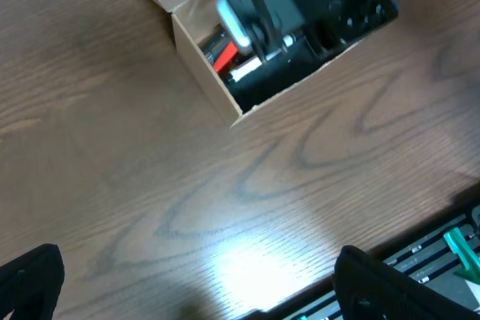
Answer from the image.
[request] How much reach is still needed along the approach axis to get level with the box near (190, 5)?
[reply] 29.7 centimeters
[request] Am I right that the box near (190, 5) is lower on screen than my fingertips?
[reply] no
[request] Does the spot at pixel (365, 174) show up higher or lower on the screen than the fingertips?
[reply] higher
